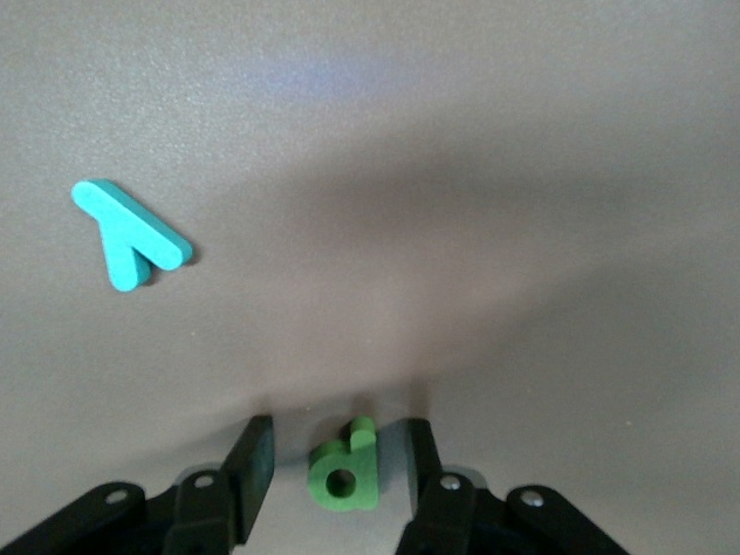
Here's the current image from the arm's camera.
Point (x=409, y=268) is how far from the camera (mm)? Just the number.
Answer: 140
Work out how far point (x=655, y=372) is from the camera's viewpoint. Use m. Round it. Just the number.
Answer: 0.15
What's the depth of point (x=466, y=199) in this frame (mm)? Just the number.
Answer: 135
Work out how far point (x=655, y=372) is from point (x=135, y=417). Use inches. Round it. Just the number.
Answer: 7
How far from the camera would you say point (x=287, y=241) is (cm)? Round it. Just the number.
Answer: 14
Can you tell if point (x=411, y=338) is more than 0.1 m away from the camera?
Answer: Yes
